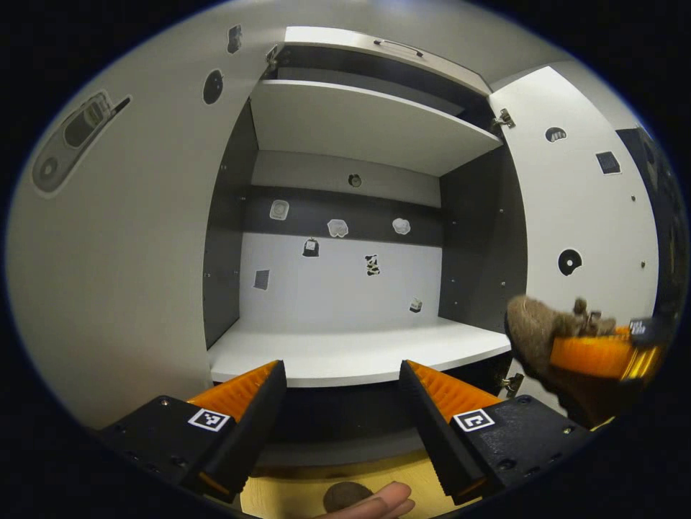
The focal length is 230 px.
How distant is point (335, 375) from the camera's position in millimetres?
220

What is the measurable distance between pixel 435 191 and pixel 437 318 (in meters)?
0.38

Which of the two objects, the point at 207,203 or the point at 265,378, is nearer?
the point at 265,378

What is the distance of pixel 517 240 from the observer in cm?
33.1

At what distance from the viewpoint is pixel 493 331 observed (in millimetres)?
372

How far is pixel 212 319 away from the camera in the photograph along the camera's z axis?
0.875 ft

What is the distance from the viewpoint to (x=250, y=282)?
1.486ft

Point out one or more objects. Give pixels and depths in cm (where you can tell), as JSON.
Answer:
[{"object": "open shoe cabinet", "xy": [345, 130], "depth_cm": 39.9}, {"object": "yellow floor", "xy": [286, 497]}]

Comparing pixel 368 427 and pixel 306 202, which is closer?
pixel 368 427

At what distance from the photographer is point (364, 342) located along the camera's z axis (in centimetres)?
34.6

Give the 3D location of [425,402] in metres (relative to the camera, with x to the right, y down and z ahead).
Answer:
(0.042, 0.085, 0.094)

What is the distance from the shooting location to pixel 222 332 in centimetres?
31.3

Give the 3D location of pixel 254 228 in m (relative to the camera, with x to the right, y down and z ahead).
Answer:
(-0.192, -0.076, 0.457)

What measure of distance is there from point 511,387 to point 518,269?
0.24 m

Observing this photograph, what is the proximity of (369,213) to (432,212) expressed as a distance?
17.8 centimetres

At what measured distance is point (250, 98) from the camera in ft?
0.90

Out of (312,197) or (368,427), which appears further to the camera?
(312,197)

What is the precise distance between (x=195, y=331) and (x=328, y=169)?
1.535 ft
